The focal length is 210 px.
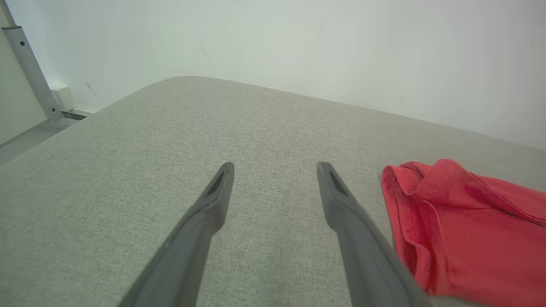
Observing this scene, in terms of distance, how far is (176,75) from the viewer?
0.649 m

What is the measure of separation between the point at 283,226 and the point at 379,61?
0.561 meters

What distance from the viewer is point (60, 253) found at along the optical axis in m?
0.149

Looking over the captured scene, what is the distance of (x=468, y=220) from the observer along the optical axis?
0.591 ft

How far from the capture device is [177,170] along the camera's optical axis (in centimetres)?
21.9

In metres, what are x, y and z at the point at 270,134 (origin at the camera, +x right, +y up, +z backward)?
(-0.005, 0.039, -0.284)

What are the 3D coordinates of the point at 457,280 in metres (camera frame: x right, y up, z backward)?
(0.141, -0.092, -0.150)

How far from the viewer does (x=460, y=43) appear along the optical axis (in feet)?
1.608

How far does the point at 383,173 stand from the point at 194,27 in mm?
621

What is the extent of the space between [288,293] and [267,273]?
0.021 meters

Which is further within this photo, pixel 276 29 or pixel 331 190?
pixel 276 29

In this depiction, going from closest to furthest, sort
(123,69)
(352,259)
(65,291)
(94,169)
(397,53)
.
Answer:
(352,259), (65,291), (94,169), (397,53), (123,69)

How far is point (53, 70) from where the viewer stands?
2.307 feet

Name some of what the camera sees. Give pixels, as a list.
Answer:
- metal post (29,68)

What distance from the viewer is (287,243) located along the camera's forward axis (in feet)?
0.575

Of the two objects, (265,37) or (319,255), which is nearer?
(319,255)

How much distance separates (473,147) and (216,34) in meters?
0.649

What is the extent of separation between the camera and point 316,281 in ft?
0.517
